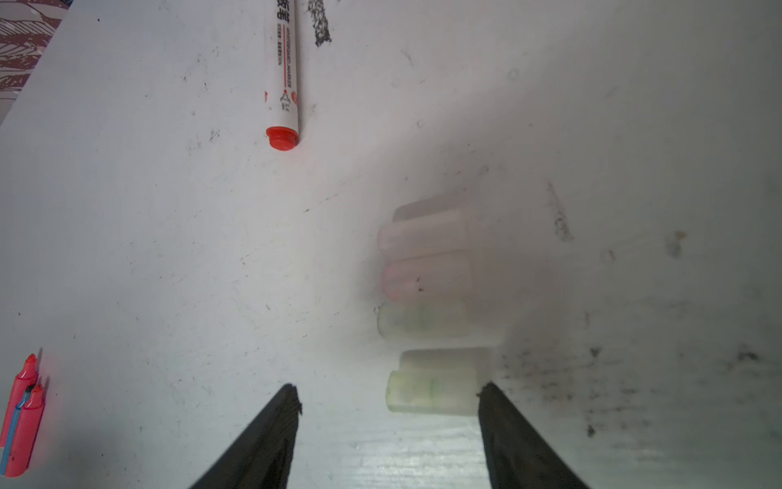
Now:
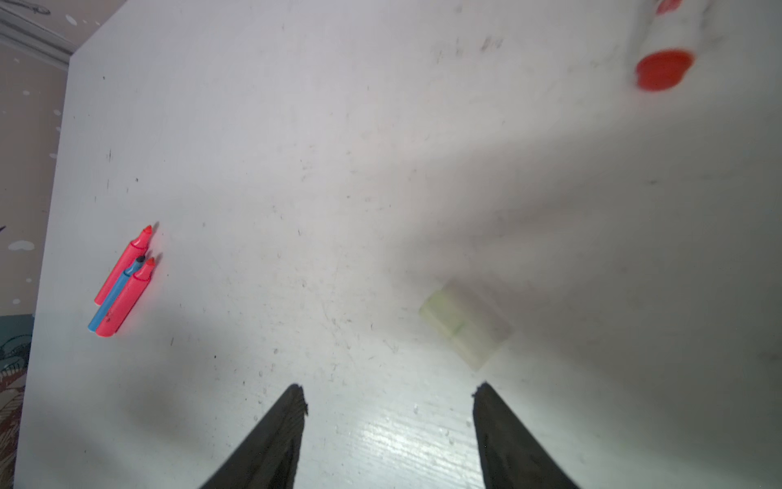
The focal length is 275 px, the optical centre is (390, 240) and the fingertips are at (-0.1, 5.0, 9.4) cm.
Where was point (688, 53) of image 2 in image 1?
[283, 128]
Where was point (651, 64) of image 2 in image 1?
[269, 136]
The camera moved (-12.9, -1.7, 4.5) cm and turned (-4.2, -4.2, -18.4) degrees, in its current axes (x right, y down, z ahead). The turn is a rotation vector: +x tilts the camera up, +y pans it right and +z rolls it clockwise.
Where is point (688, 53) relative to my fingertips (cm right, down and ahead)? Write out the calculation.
In image 1: (283, 128)
Lens distortion: small
Corrected for the turn = (283, 128) rotated by (4.2, 4.2, 18.4) degrees = (346, 81)
Parallax in x = 346 − 688 = -342 px
Pixels from centre = 346 − 390 = -44 px
Depth = (focal length × move right − pixels from centre × move ahead) ÷ parallax = (275 × (-12.9) − (-44) × 4.5) ÷ (-342) = (-3547.5 − (-198)) ÷ (-342) = -3349.5 ÷ (-342) = 9.8 cm
Right of the camera ≈ 10.7 cm
Down from the camera ≈ -6.3 cm
From the fingertips = (right, down, depth) − fingertips = (10.7, -6.3, 9.8) − (-0.1, 5.0, 9.4) = (10.8, -11.3, 0.4) cm
Between the fingers? no
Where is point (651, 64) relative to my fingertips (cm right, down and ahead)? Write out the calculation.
In image 1: (269, 136)
Lens distortion: small
Corrected for the turn = (269, 136) rotated by (4.2, 4.2, 18.4) degrees = (330, 85)
Parallax in x = 330 − 651 = -321 px
Pixels from centre = 330 − 390 = -60 px
Depth = (focal length × move right − pixels from centre × move ahead) ÷ parallax = (275 × (-12.9) − (-60) × 4.5) ÷ (-321) = (-3547.5 − (-270)) ÷ (-321) = -3277.5 ÷ (-321) = 10.2 cm
Right of the camera ≈ 9.7 cm
Down from the camera ≈ -6.1 cm
From the fingertips = (right, down, depth) − fingertips = (9.7, -6.1, 10.2) − (-0.1, 5.0, 9.4) = (9.8, -11.1, 0.8) cm
Between the fingers? no
